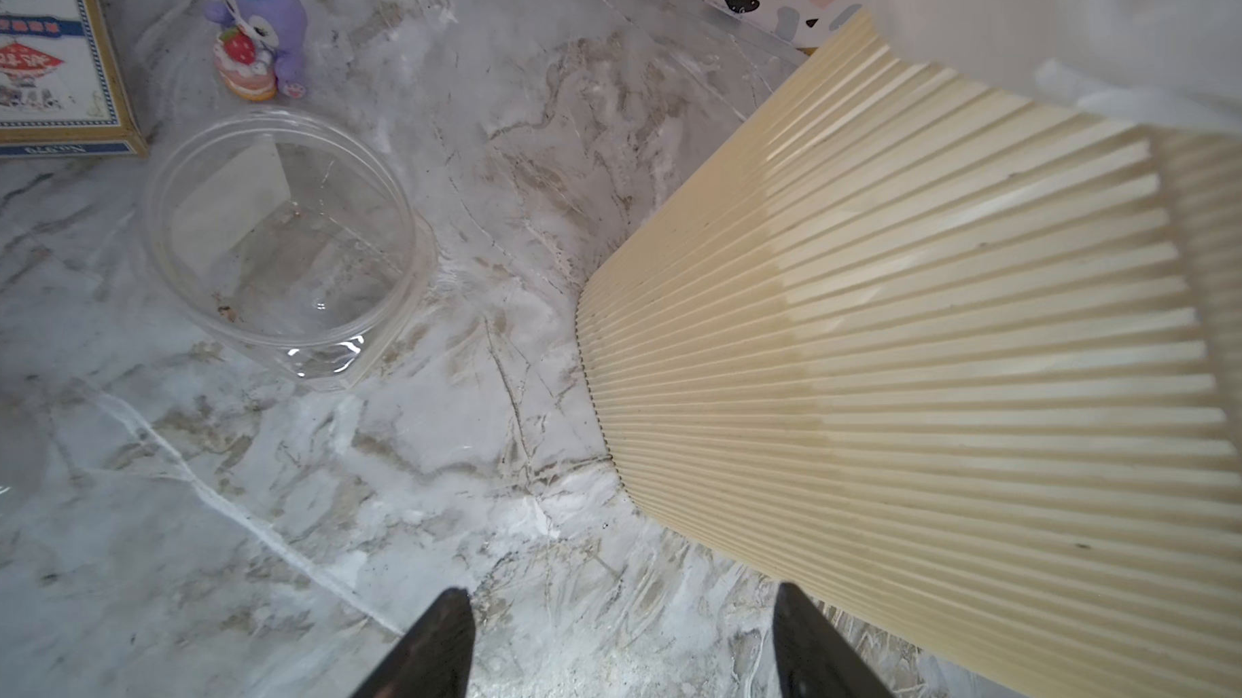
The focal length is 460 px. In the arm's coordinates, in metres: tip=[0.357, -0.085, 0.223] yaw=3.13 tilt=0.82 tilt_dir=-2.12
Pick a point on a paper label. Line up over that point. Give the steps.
Paper label: pixel (236, 203)
Going straight down, the gripper lands at: (457, 507)
Error right in the picture ≈ -0.124 m
Error up in the picture ≈ 0.154 m
Picture right, in the arm's axes = (cos(yaw), sin(yaw)) = (cos(3.13), sin(3.13)) = (-1.000, 0.012)
Picture up, in the arm's axes = (-sin(yaw), cos(yaw)) = (-0.012, -1.000)
Move = error right × picture right + error up × picture up = -0.124 × (-1.000, 0.012) + 0.154 × (-0.012, -1.000) = (0.122, -0.155) m
Goal = tip + move = (0.357, -0.085) + (0.122, -0.155) = (0.479, -0.240) m
Length of the move = √(0.122² + (-0.155)²) = 0.197 m
Lined up before the move (within 0.02 m)? 0.197 ≥ 0.02, so no
